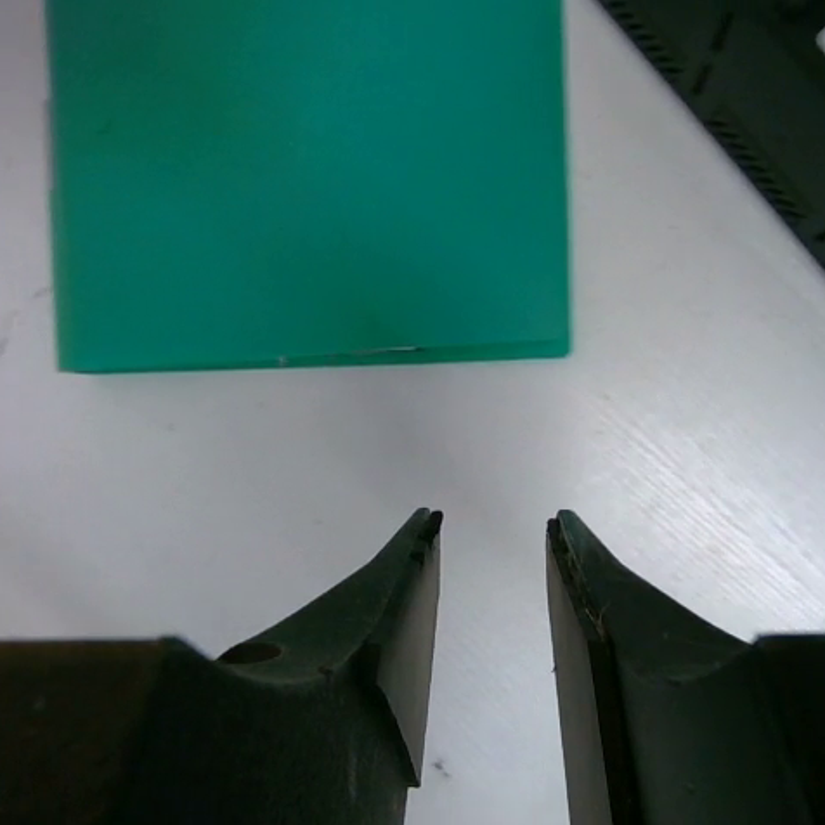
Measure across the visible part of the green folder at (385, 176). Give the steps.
True size: about 23.6 cm
Endpoints: (53, 185), (566, 172)
Size in the image = sqrt((566 - 53)^2 + (185 - 172)^2) = 513 px
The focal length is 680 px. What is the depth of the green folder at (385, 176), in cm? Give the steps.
Distance = focal length * true size / size in the image = 680 * 23.6 / 513 = 31.3 cm
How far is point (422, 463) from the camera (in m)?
0.317
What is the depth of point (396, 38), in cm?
30.7
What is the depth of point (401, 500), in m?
0.318
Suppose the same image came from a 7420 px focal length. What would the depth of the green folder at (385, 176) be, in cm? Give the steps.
Distance = focal length * true size / size in the image = 7420 * 23.6 / 513 = 341.3 cm
